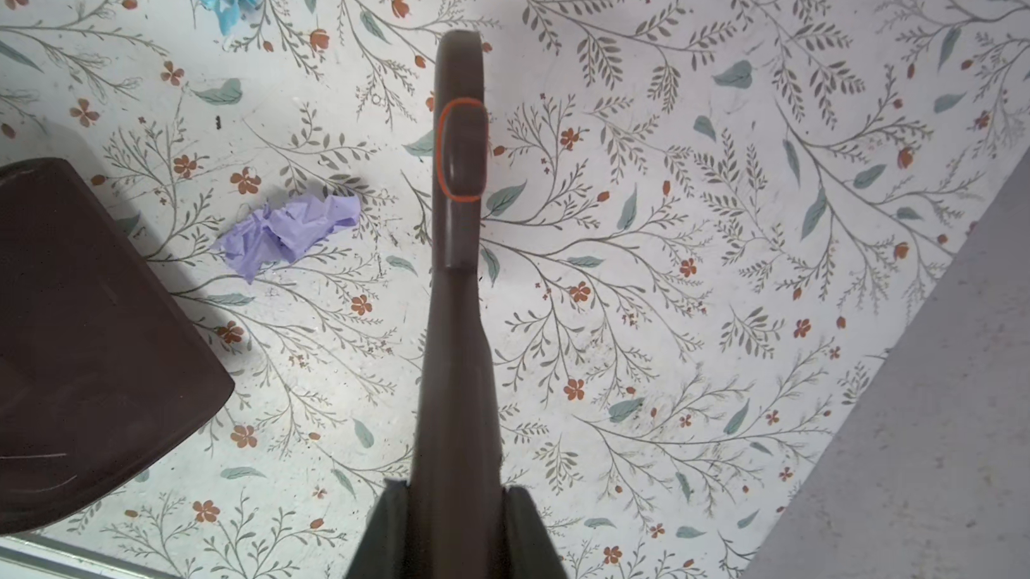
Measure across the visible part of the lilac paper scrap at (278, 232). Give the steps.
True size ≈ 8.6 cm
Edge pixels: (227, 263), (341, 196)
Size in pixels = √((341 - 227)² + (263 - 196)²) = 132 px
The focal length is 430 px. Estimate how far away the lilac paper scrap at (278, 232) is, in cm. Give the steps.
Distance from the camera = focal length × true size / size in pixels = 430 × 8.6 / 132 = 28.0 cm
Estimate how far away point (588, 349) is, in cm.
33.6
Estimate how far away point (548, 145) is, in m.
0.298
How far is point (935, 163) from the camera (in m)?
0.352
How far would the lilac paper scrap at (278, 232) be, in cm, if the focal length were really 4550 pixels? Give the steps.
Distance from the camera = focal length × true size / size in pixels = 4550 × 8.6 / 132 = 296.4 cm
